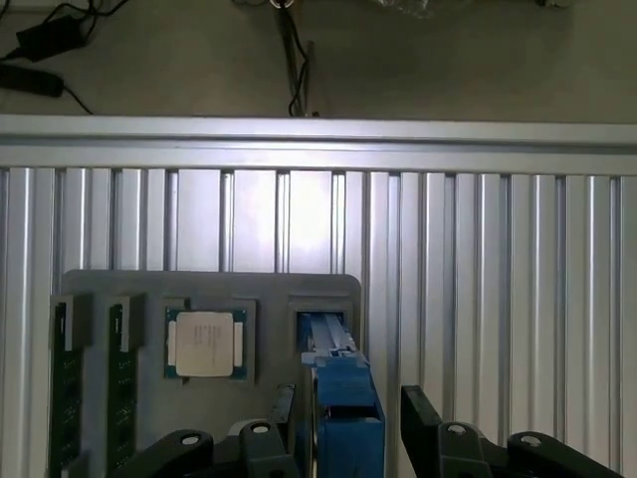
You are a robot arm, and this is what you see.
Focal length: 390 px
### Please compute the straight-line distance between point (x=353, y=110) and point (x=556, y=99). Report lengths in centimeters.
Approximately 59.7cm.

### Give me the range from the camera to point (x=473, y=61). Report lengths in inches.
Its depth is about 44.5in.

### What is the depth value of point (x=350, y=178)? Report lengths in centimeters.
It's roughly 27.8cm from the lens.

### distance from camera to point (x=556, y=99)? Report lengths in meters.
I'd estimate 1.132m.

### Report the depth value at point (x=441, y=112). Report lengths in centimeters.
I'd say 112.0cm.

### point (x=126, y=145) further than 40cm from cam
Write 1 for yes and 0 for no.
0

